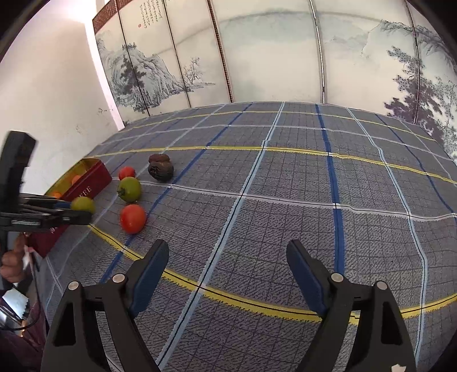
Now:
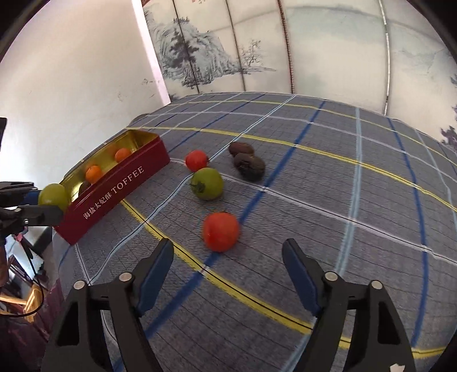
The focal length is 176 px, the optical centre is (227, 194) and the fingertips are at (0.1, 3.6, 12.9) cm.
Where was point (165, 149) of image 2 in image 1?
[107, 170]
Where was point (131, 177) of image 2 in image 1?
[82, 196]
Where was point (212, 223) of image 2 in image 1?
[123, 213]
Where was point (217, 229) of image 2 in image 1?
[127, 217]
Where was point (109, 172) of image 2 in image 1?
[65, 194]
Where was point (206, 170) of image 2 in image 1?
[127, 178]
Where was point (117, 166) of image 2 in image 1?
[70, 188]
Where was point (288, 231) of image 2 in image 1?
[183, 212]
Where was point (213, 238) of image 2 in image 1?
[126, 224]
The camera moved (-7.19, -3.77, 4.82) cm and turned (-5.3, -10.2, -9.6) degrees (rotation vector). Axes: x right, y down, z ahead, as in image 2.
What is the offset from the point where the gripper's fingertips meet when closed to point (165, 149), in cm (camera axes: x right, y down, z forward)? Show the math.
In image 1: (107, 170)
Lens distortion: too large to triangulate
Depth: about 27.5 cm
Right of the camera: about -10.4 cm
Down from the camera: about -7.6 cm
Offset = (right, down, depth) - fingertips = (-10.4, -7.6, 27.5) - (0.1, 3.6, 12.9) = (-10.5, -11.2, 14.6) cm
Between the fingers? no
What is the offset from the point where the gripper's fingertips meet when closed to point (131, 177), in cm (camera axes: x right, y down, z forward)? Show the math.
In image 1: (82, 196)
Lens distortion: too large to triangulate
Depth: about 24.2 cm
Right of the camera: about -14.8 cm
Down from the camera: about -2.6 cm
Offset = (right, down, depth) - fingertips = (-14.8, -2.6, 24.2) - (0.1, 3.6, 12.9) = (-14.9, -6.2, 11.3) cm
Between the fingers? no
